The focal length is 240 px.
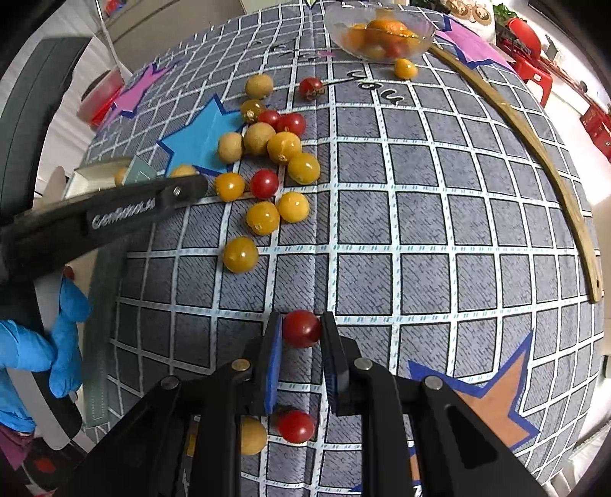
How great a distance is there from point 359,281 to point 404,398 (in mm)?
80

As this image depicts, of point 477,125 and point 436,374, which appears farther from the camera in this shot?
point 477,125

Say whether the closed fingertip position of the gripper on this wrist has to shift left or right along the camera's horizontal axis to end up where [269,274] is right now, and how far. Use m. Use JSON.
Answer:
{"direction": "left", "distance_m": 0.020}

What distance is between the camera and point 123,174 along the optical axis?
0.592 ft

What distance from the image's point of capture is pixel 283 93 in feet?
0.61

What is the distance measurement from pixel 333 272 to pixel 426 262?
0.194 feet

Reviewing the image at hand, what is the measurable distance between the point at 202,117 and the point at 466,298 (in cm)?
28.6

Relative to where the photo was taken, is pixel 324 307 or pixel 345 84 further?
pixel 345 84

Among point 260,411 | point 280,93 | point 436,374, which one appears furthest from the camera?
point 280,93

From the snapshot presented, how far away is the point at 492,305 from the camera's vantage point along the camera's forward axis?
114 mm

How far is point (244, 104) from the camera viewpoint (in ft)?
0.55

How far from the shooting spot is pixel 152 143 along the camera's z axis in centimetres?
21.3

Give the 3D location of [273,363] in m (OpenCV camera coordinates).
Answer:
(-0.010, 0.038, 0.082)

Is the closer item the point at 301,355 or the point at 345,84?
the point at 301,355

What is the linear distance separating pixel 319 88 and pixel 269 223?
13.2 centimetres

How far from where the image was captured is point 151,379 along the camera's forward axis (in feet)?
0.49

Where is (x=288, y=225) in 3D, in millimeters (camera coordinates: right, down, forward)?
(-7, -23, 154)

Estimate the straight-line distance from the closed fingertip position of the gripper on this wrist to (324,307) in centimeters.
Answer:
1.8

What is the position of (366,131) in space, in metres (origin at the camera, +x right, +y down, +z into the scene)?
(0.052, -0.101, 0.158)

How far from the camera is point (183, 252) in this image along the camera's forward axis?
6.53 inches

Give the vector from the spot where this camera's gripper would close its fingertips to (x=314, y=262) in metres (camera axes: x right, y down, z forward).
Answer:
(0.008, -0.035, 0.016)

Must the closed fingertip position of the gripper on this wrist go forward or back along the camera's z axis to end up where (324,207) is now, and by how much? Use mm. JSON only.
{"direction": "forward", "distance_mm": 20}

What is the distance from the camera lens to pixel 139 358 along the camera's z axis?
0.16 m

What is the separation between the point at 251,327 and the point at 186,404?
0.267 feet

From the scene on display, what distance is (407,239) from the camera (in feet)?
0.45

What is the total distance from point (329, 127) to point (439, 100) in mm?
117

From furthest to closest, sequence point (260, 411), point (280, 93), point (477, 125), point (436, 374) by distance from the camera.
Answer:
1. point (280, 93)
2. point (477, 125)
3. point (436, 374)
4. point (260, 411)
